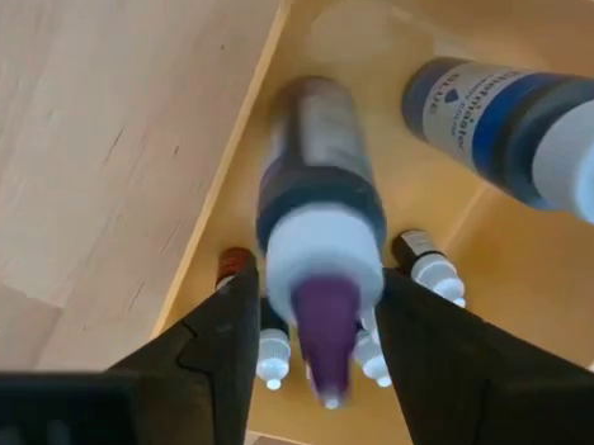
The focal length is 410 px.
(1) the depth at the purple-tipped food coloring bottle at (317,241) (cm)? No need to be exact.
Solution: 9
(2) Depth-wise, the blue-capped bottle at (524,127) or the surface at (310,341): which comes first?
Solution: surface at (310,341)
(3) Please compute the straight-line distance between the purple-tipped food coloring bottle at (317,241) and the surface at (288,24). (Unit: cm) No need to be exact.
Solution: 10
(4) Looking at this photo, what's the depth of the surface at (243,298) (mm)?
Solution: 86
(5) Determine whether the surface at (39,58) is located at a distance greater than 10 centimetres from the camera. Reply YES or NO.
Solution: YES.
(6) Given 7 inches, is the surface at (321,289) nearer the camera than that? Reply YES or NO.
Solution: YES.
